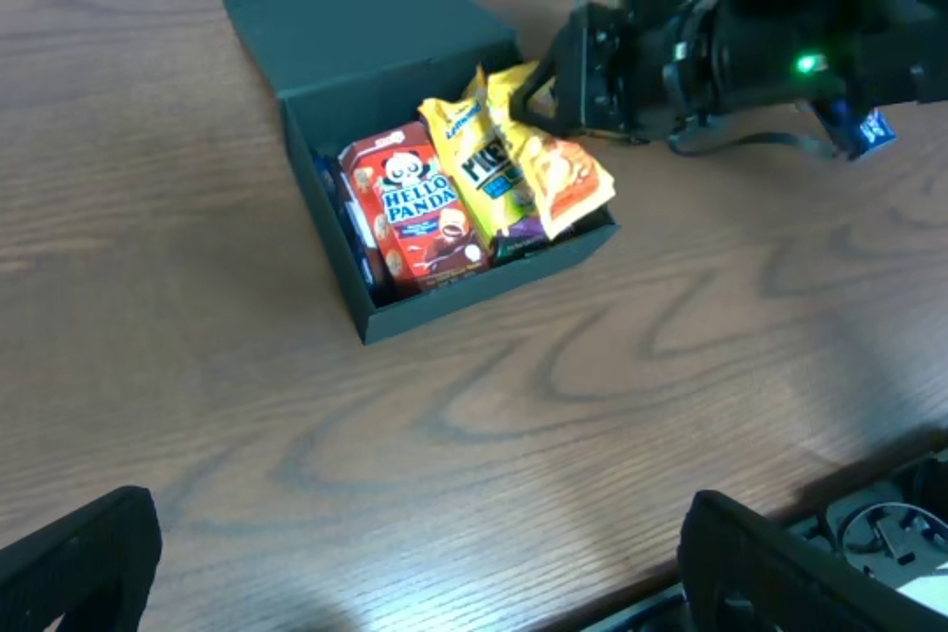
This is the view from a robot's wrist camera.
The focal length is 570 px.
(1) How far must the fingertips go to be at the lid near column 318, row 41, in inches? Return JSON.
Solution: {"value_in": 17.5}
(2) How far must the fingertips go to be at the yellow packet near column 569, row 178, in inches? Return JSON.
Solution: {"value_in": 13.5}
